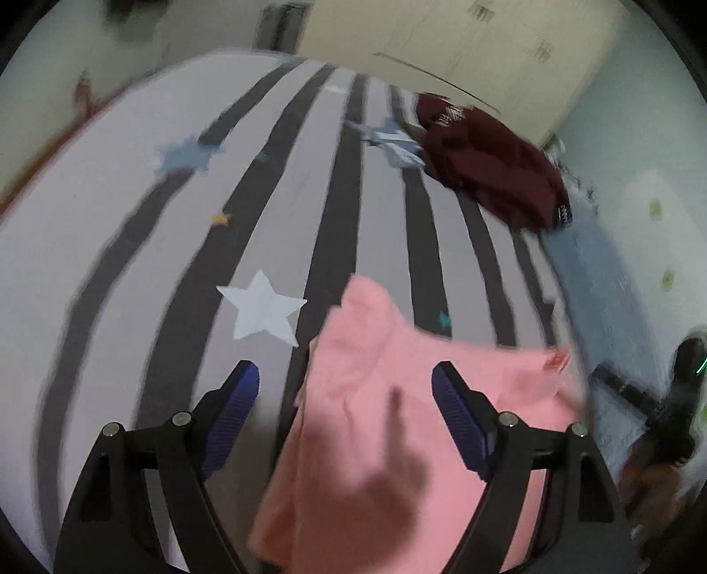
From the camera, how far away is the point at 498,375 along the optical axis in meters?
0.238

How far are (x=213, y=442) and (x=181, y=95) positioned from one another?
598 mm

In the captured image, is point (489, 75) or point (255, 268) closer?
point (255, 268)

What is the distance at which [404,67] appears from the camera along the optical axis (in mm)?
1074

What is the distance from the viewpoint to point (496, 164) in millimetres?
393

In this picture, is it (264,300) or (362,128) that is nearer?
(264,300)

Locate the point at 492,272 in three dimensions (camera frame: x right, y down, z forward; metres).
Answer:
(0.195, -0.022, 0.334)

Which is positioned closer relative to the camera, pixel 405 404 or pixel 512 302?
pixel 405 404

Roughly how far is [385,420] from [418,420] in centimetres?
2.8

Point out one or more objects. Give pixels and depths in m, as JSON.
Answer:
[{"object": "white star", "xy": [263, 307], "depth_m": 0.212}, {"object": "striped bed cover", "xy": [133, 265], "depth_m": 0.186}, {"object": "pink garment", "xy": [398, 442], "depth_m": 0.170}]

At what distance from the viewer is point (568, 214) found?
1.592ft

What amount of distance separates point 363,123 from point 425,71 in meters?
1.130

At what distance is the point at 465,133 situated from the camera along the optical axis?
0.378m

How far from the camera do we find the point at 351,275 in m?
0.254

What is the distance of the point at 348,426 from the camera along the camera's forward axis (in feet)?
0.549

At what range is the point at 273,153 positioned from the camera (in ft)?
1.049

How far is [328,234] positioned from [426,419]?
0.644ft

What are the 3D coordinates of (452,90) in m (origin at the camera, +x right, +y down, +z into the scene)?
(0.579, -1.112, 1.140)
